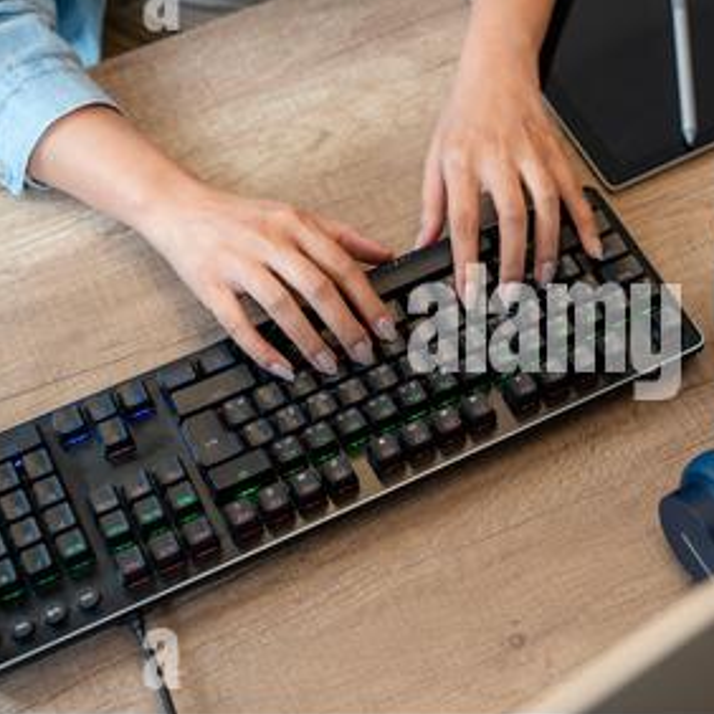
Q: Say how far the black keyboard key located at (213, 391) is from the stylus pen located at (684, 59). No need to be exact.
A: 15 in
Q: From the camera, how far is the keyboard cable? No need to be exact.
A: 40 in
Q: Could you work out the distance between the keyboard cable located at (155, 664) and point (591, 274)? No need to be exact.
A: 13 in
